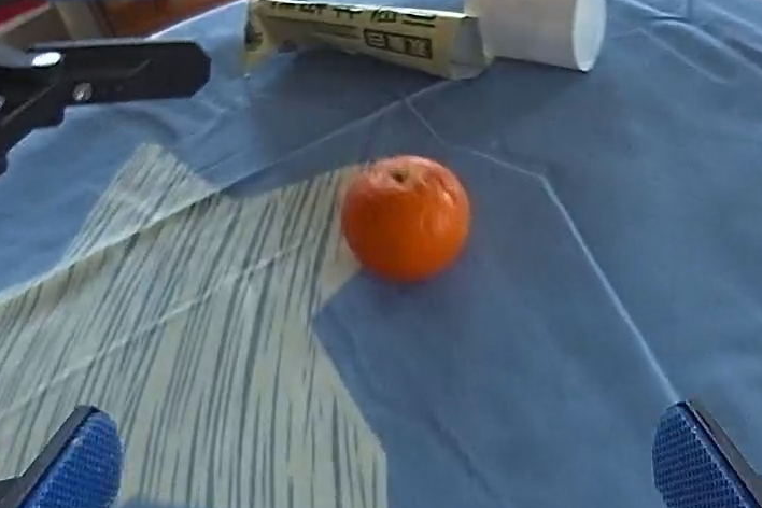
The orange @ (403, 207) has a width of 0.039 meters.
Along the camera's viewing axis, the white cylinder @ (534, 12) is 0.252 meters out.
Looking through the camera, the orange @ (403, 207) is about 0.194 meters away.
